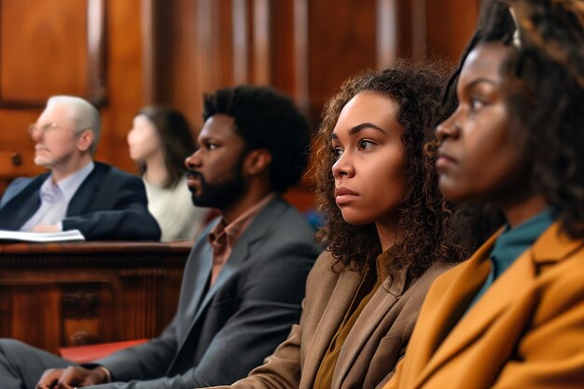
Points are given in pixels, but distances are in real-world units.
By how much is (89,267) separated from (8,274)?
0.32 m

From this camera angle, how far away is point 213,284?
6.11 m

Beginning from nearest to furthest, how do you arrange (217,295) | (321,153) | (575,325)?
(575,325), (321,153), (217,295)

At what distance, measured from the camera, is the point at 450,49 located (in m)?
11.8

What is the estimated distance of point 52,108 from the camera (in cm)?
746

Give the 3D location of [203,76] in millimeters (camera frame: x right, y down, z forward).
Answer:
(-602, -809, 12797)

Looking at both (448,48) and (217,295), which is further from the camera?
(448,48)

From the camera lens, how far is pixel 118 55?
498 inches

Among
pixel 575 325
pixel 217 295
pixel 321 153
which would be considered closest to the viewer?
pixel 575 325

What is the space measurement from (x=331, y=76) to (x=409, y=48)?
0.58 meters

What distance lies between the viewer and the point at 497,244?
2.85m

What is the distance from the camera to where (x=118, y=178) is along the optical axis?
24.5ft

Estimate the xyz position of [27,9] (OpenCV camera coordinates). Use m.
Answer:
(-1.68, -1.17, 11.91)

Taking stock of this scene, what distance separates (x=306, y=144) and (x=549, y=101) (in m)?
4.28

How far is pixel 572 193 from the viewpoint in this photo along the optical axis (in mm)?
2496

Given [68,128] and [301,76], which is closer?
[68,128]

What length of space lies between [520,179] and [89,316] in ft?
15.0

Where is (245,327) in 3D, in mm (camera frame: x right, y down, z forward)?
(-139, 401, 5633)

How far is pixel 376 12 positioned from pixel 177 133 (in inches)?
122

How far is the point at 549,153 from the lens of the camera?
2.51 m

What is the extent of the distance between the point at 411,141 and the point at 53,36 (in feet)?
26.4

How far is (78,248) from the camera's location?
698cm
